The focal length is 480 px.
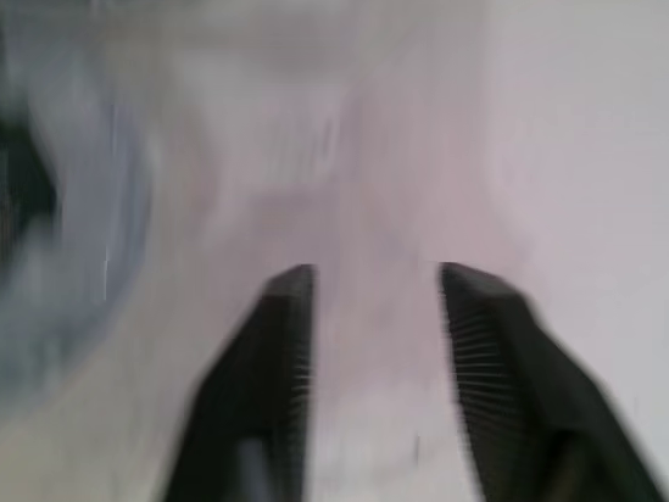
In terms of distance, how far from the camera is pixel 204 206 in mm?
158

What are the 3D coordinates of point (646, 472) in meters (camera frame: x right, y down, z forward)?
(0.040, 0.028, 0.062)

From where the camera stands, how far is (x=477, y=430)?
78 millimetres

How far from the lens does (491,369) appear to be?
7.3cm

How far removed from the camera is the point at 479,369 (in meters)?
0.077

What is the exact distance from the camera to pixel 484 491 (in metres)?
0.076

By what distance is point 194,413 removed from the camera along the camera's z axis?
6.5 centimetres

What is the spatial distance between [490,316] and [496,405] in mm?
13

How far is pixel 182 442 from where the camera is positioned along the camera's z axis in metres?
0.063

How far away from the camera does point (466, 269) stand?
0.096 m

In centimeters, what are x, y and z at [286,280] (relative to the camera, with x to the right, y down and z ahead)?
(-0.9, 0.5, 8.7)

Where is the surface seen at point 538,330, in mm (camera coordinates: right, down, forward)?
(31, 12, 72)

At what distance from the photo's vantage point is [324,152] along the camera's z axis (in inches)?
6.82
